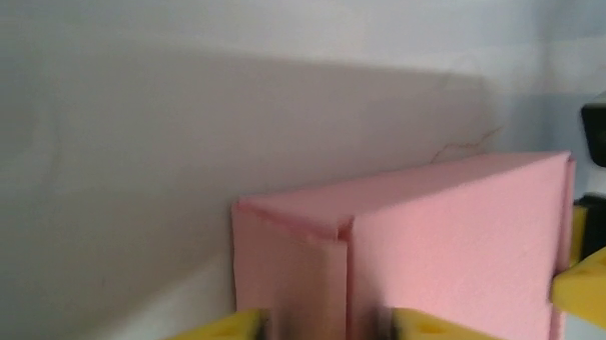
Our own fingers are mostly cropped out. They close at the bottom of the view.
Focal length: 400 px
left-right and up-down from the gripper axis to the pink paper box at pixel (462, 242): right by 1.6 inches / up by 0.2 inches
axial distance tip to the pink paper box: 1.1 inches
